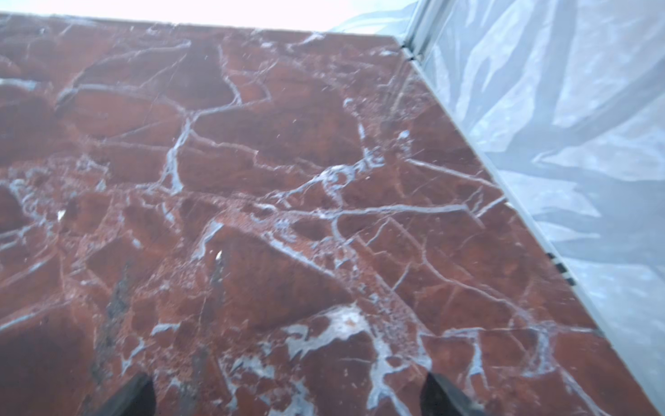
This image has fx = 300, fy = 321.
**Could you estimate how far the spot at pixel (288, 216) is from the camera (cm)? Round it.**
Roughly 22 centimetres.

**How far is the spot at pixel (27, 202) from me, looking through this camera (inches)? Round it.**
Roughly 7 inches.

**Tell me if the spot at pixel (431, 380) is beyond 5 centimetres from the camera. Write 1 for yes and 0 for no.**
1

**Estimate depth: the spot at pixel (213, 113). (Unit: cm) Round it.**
Roughly 26 centimetres.

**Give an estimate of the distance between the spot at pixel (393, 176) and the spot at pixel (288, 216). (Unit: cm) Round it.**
Roughly 10 centimetres.

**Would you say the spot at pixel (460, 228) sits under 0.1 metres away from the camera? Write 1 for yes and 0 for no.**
0

